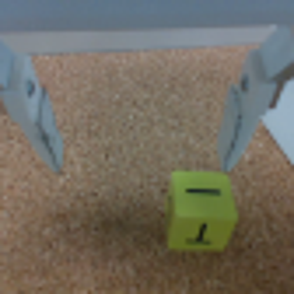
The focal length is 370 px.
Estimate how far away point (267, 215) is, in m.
0.249
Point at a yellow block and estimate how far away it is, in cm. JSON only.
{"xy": [201, 211], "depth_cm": 20.2}
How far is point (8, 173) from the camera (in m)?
0.255
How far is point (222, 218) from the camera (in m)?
0.201
